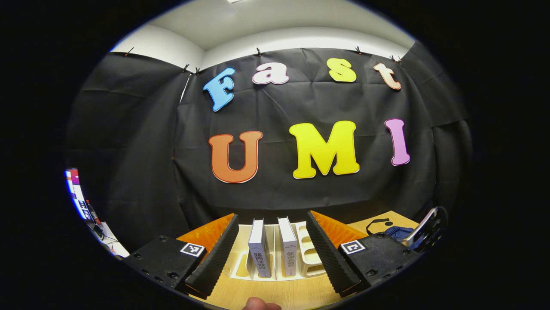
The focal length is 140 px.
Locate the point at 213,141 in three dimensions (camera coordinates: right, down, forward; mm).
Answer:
(-327, -94, 674)

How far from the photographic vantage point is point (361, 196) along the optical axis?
569 millimetres

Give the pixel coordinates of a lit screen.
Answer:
(75, 193)

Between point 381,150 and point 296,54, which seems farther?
point 296,54

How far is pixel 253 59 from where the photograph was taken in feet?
2.339

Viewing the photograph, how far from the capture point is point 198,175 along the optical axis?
2.197 ft

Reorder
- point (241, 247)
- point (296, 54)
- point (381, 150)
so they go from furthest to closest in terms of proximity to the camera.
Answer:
point (296, 54), point (381, 150), point (241, 247)

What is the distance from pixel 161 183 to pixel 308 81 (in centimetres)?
107.6

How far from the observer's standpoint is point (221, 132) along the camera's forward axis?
682 millimetres

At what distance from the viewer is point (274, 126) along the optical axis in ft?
2.163

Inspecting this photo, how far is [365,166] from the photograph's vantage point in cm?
57.5

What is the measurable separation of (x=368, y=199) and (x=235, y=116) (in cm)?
87.5

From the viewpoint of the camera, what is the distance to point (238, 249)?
402 millimetres

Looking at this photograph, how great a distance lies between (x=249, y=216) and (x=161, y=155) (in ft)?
2.078

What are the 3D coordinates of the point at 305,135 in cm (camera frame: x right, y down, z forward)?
(14.9, -11.3, 62.7)

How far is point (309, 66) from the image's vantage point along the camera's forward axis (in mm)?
660

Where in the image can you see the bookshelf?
[307,253]

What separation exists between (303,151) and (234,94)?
1.781 ft

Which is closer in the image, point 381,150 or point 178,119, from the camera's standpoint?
point 381,150

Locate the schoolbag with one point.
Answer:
[397, 234]
